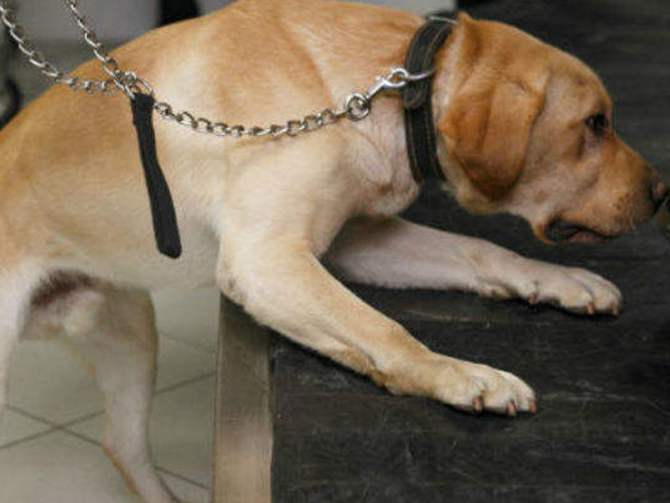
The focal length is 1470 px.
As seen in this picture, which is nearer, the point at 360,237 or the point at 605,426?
the point at 605,426

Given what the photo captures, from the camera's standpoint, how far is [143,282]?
1.83 meters

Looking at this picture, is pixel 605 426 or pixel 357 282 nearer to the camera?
pixel 605 426

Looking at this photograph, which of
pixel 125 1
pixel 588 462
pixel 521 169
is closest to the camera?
pixel 588 462

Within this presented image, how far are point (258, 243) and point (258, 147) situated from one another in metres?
0.12

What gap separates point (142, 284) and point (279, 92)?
308 millimetres

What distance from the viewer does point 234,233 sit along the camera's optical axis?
1690 mm

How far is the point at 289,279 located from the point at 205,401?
38.5 inches

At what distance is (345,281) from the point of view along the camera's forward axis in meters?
1.96

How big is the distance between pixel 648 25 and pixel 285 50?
1910 mm

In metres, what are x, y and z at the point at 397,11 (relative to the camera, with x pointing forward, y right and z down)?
(1.84, 0.08, -0.30)

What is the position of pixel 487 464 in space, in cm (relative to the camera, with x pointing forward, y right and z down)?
(145, 15, 21)

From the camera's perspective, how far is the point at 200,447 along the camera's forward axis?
2404 mm

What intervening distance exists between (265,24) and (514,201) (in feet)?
1.22

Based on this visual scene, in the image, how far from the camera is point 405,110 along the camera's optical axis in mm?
1722

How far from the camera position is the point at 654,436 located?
4.95ft

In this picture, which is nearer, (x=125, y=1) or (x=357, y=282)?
(x=357, y=282)

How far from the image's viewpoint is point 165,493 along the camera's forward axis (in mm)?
2087

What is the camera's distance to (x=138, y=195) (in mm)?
1756

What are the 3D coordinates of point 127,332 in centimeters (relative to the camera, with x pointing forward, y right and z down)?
(200, -28, 11)

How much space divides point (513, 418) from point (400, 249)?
0.46m

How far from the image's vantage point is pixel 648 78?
9.91ft

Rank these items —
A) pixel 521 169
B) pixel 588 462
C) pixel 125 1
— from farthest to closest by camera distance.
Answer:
pixel 125 1
pixel 521 169
pixel 588 462
